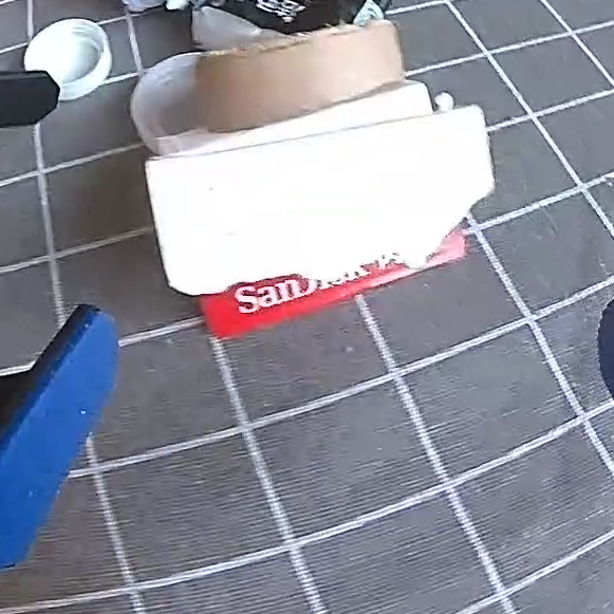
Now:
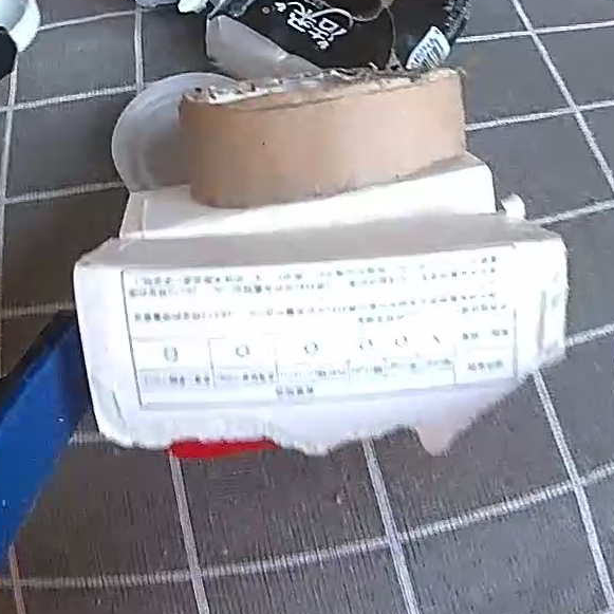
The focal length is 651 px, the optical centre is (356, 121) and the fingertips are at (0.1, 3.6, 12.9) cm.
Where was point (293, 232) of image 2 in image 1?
[290, 140]
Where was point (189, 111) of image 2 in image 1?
[203, 63]
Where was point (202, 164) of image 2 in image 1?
[216, 100]
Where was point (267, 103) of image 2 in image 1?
[262, 49]
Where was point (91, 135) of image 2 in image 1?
[109, 112]
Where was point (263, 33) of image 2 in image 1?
[240, 16]
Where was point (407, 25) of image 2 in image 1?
out of view
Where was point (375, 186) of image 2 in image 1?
[344, 102]
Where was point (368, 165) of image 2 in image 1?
[338, 87]
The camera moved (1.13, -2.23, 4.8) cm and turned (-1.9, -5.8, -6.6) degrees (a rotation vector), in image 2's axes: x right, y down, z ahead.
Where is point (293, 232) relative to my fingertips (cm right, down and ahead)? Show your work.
Same point in image 1: (290, 140)
Lens distortion: small
Corrected for the turn = (290, 140) rotated by (1.9, 5.8, 6.6) degrees = (356, 115)
Shift in y = 115 - 232 = -117 px
Pixels from centre = 115 - 121 = -6 px
Depth = (focal length · move down - pixels from centre · move ahead) / shift = (651 · (-2.23) - (-6) · 4.8) / (-117) = (-1451.73 - (-28.8)) / (-117) = -1422.93 / (-117) = 12.2 cm
Right of the camera = (x - centre x) · depth / focal length = (293 - 356) · 12.2 / 651 = -1.2 cm
Down from the camera = (y - centre y) · depth / focal length = (232 - 121) · 12.2 / 651 = 2.1 cm
Offset = (right, down, depth) - fingertips = (-1.2, 2.1, 12.2) - (0.1, 3.6, 12.9) = (-1.3, -1.5, -0.7) cm
Would closing now pinch that exact spot? maybe
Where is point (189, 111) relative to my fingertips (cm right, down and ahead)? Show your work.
Same point in image 1: (203, 63)
Lens distortion: small
Corrected for the turn = (203, 63) rotated by (1.9, 5.8, 6.6) degrees = (279, 29)
Shift in x = 279 - 189 = 90 px
Pixels from centre = 279 - 356 = -77 px
Depth = (focal length · move right - pixels from centre · move ahead) / shift = (651 · 1.13 - (-77) · 4.8) / 90 = (735.63 - (-369.6)) / 90 = 1105.23 / 90 = 12.3 cm
Right of the camera = (x - centre x) · depth / focal length = (189 - 356) · 12.3 / 651 = -3.2 cm
Down from the camera = (y - centre y) · depth / focal length = (111 - 121) · 12.3 / 651 = -0.2 cm
Offset = (right, down, depth) - fingertips = (-3.2, -0.2, 12.3) - (0.1, 3.6, 12.9) = (-3.3, -3.8, -0.6) cm
Would closing now pinch that exact spot? no
